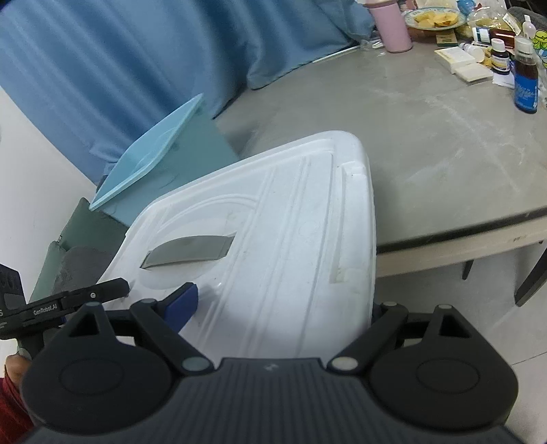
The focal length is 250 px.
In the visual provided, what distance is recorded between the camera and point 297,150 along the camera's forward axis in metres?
0.207

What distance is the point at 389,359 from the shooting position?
5.5cm

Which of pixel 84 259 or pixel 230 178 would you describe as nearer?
pixel 230 178

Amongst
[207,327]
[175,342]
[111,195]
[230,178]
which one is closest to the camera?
[175,342]

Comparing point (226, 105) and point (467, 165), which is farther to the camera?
point (226, 105)

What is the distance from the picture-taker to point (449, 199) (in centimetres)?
24.5

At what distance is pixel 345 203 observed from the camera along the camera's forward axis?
0.147m

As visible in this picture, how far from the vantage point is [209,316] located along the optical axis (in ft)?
0.464

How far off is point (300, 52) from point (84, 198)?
1.760 metres

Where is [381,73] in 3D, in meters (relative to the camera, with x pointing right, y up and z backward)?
(0.254, 0.362, -0.467)

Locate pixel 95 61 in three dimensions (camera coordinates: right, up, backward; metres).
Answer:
(-0.749, 0.724, -0.705)

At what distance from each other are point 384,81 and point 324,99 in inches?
5.78

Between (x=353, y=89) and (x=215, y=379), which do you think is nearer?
(x=215, y=379)

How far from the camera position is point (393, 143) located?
33.7 centimetres

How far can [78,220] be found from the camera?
1.416 m

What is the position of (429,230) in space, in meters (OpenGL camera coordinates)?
(0.176, 0.000, -0.244)

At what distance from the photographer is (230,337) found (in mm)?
125

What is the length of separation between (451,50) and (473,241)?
45.7 cm

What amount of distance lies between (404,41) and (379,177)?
473 mm

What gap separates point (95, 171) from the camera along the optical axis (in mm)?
1119

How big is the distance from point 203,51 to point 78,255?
897mm

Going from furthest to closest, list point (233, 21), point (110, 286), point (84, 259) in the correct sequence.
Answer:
point (84, 259) > point (233, 21) > point (110, 286)

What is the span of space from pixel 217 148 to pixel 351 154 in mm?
362
